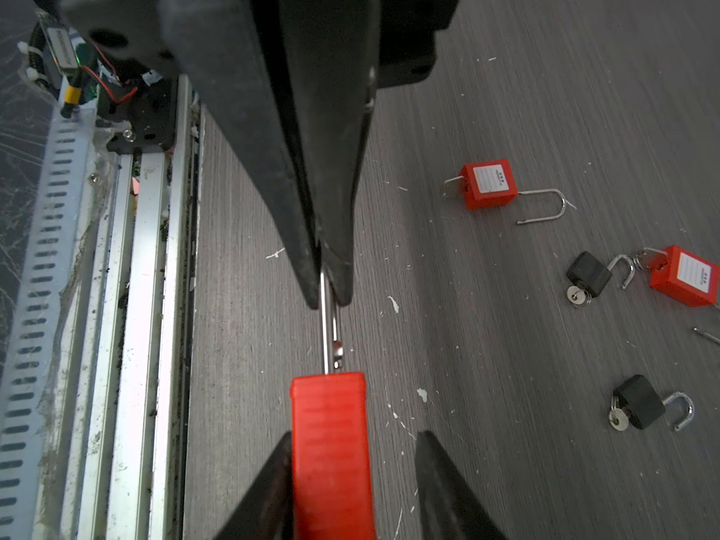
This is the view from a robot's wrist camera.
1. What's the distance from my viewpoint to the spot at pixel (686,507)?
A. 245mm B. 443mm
A. 245mm
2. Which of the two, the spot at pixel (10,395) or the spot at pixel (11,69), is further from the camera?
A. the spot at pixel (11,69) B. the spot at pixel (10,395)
A. the spot at pixel (11,69)
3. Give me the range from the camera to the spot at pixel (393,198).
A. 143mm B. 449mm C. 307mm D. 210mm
C. 307mm
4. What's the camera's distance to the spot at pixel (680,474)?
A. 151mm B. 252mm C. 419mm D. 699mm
B. 252mm
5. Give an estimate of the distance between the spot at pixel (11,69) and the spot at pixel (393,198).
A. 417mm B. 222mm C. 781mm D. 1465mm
A. 417mm
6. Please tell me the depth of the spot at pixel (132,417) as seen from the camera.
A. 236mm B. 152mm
A. 236mm
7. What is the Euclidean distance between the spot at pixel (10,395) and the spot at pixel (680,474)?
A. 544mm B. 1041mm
A. 544mm
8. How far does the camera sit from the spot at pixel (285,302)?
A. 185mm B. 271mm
B. 271mm
